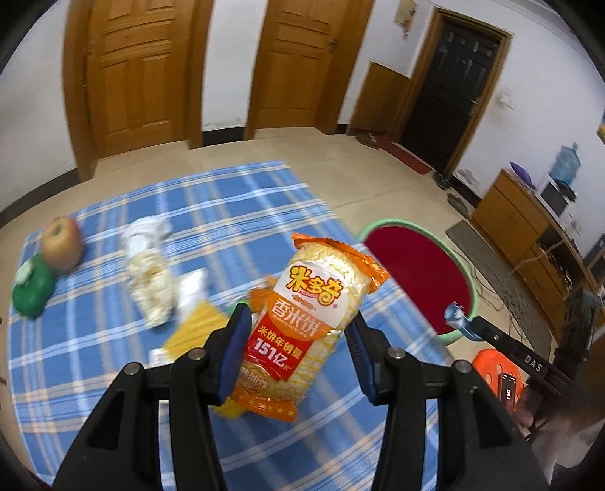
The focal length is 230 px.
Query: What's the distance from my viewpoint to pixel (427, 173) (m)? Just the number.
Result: 2.147
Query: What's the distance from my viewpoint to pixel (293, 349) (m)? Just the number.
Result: 0.093
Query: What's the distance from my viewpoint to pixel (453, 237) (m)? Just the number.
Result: 1.414
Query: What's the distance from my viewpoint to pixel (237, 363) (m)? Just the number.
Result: 0.086
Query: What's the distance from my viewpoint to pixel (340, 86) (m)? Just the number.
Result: 1.782
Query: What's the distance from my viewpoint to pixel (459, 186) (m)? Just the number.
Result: 2.035
